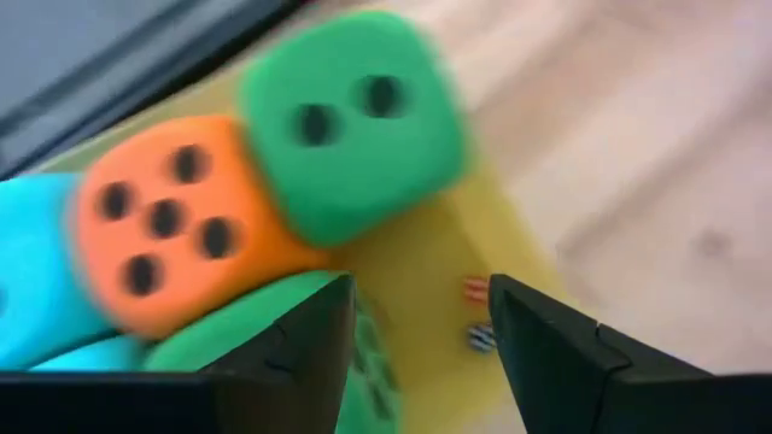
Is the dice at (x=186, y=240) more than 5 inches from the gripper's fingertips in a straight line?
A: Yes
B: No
B: No
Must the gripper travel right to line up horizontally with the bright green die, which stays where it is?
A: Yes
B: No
B: No
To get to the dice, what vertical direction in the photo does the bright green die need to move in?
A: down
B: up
A: down
